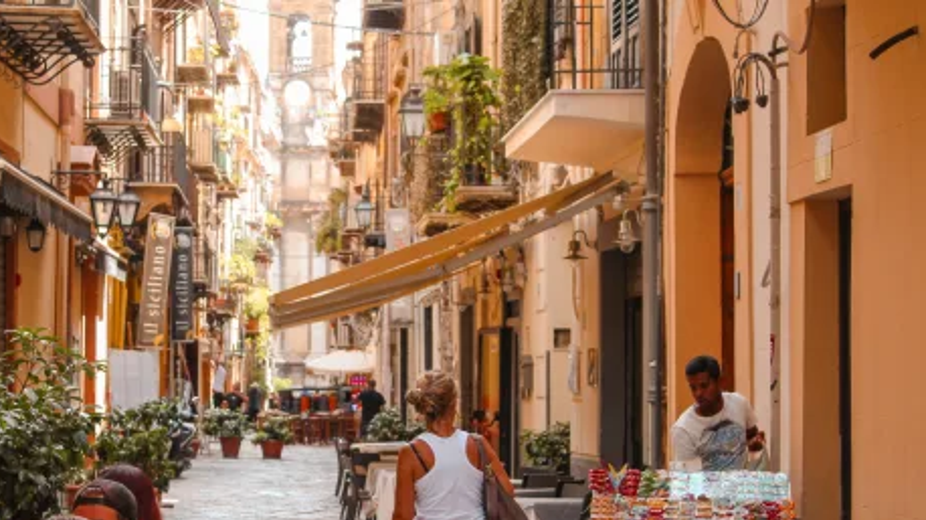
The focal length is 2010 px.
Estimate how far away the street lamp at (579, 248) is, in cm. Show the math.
Edges: (578, 229), (578, 262)
Real size ~ 29.8 cm
Size in the image = 262 - 229 = 33 px
Depth = focal length * real size / size in the image = 2010 * 29.8 / 33 = 1815.1 cm
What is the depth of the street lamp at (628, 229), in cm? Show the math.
Edges: (628, 210), (628, 253)
Real size ~ 34.3 cm
Size in the image = 253 - 210 = 43 px
Depth = focal length * real size / size in the image = 2010 * 34.3 / 43 = 1603.3 cm
